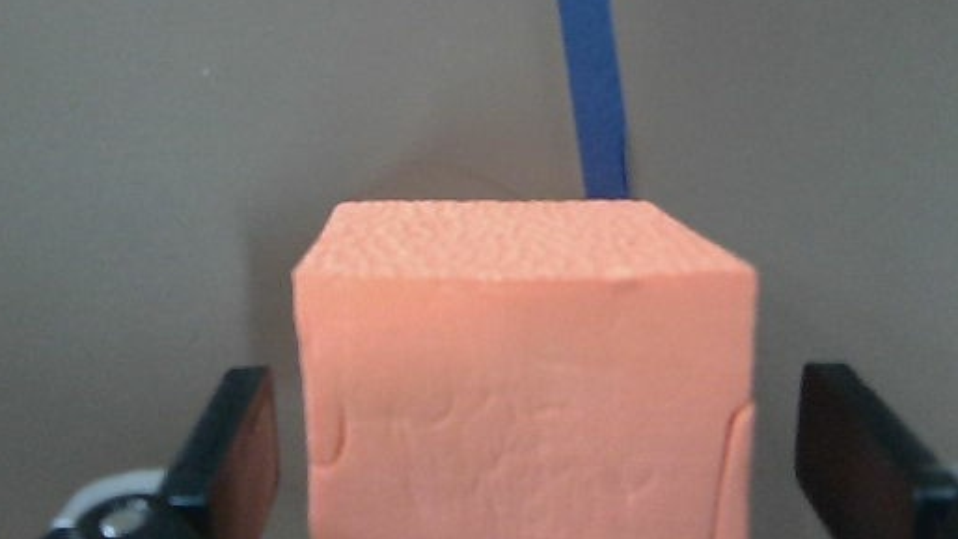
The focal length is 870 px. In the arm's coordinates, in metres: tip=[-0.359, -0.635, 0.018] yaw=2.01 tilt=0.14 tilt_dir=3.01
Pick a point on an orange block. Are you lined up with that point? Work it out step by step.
Orange block: at (528, 368)
Spot straight below the gripper: (534, 391)
Gap right in the image ~ -0.006 m
Gap up in the image ~ 0.020 m
Image right, in the arm's axes = (cos(yaw), sin(yaw)) = (cos(2.01), sin(2.01)) = (-0.425, 0.905)
Image up, in the arm's axes = (-sin(yaw), cos(yaw)) = (-0.905, -0.425)
Move = gap right * image right + gap up * image up = -0.006 * (-0.425, 0.905) + 0.020 * (-0.905, -0.425) = (-0.016, -0.014) m
Target = tip + move = (-0.359, -0.635) + (-0.016, -0.014) = (-0.375, -0.649) m
Distance to move = sqrt((-0.016)**2 + (-0.014)**2) = 0.021 m
Lined up (within 0.02 m)? 0.021 >= 0.02, so no
